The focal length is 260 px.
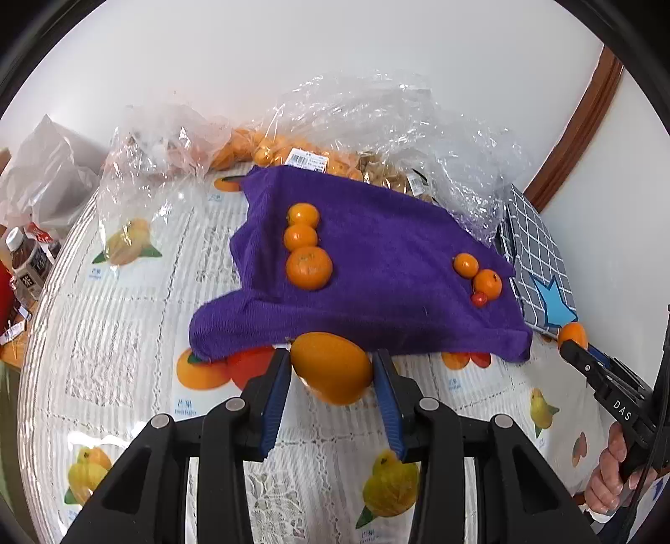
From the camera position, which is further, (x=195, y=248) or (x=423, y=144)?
(x=423, y=144)

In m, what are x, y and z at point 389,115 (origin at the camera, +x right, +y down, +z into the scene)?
(0.094, -0.281, 0.335)

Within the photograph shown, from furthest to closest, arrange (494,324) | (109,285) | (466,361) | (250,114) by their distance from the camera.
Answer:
(250,114)
(494,324)
(466,361)
(109,285)

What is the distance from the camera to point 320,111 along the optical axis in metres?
0.325

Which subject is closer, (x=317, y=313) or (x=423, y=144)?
(x=317, y=313)

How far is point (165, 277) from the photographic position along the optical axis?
206mm

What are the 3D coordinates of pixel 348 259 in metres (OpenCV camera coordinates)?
(0.019, -0.033, 0.276)

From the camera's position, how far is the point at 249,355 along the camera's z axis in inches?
7.61

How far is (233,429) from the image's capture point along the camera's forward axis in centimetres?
6.7

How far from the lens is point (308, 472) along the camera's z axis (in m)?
0.153

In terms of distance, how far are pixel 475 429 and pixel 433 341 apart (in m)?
0.163

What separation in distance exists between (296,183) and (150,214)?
0.180 metres

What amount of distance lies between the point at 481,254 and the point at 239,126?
43.0 centimetres

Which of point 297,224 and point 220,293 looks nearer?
point 220,293

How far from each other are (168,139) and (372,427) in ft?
1.251

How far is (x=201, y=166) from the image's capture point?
0.264 meters

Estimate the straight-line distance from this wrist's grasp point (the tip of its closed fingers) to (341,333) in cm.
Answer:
7.3

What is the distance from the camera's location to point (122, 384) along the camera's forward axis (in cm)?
14.3

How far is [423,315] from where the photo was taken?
26.0cm

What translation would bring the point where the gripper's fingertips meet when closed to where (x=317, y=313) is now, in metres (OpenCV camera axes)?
(-0.010, -0.018, 0.060)

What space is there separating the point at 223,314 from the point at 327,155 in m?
0.280

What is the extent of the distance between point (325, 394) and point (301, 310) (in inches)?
3.28

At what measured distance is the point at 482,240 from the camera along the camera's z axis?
1.115 ft

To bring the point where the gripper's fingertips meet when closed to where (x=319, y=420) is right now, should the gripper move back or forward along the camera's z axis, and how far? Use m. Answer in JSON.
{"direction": "forward", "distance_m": 0.049}

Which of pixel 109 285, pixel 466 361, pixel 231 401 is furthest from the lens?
pixel 466 361

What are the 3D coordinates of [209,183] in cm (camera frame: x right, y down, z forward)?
(-15.9, -14.0, 29.0)

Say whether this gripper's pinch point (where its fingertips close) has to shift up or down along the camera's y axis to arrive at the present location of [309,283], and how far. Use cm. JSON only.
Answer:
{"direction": "up", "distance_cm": 4.1}
